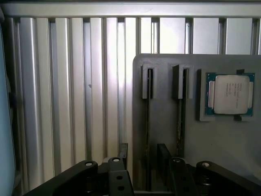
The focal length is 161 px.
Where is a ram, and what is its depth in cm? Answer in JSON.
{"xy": [148, 123], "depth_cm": 18.5}
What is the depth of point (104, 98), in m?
0.20
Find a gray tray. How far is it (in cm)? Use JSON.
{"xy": [228, 142], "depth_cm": 18.9}
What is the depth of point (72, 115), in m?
0.20
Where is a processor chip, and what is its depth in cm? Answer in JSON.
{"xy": [230, 93], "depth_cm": 17.1}
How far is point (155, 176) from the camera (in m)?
0.19
